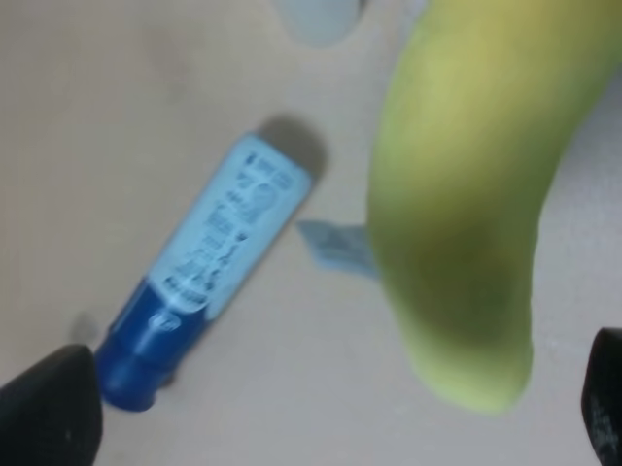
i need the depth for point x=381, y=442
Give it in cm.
About 36.6 centimeters
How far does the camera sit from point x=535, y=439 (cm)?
About 35.4 centimeters
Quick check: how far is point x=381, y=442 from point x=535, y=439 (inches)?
About 3.6 inches
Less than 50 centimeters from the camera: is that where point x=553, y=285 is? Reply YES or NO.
YES
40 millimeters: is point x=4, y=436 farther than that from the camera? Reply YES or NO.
YES
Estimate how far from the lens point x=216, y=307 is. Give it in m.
About 0.344 meters
